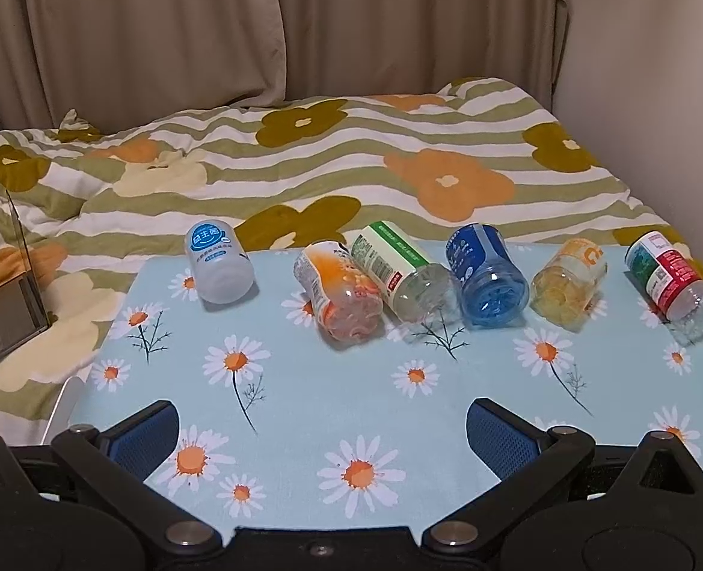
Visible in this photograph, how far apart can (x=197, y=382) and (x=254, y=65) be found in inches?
48.21

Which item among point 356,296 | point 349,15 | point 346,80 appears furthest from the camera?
point 346,80

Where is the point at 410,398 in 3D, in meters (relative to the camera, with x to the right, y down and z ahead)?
(0.049, 0.092, 0.357)

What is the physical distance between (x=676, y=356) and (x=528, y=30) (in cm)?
137.7

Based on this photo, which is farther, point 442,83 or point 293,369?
point 442,83

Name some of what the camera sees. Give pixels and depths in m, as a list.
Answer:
- laptop (3, 306): 0.710 m

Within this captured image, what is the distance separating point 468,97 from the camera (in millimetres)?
1312

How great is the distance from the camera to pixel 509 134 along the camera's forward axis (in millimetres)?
1126

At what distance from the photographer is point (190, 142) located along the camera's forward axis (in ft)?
3.784

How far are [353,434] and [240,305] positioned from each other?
0.603 ft

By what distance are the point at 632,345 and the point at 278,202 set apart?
2.376 feet

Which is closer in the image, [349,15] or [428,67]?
[349,15]

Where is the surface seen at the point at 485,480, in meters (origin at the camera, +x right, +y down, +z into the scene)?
(0.101, 0.143, 0.300)

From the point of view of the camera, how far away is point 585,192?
2.905 ft

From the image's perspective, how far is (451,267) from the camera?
432mm

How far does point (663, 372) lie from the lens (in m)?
0.360

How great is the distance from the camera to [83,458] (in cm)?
7.4

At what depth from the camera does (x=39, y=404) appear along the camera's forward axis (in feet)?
1.903
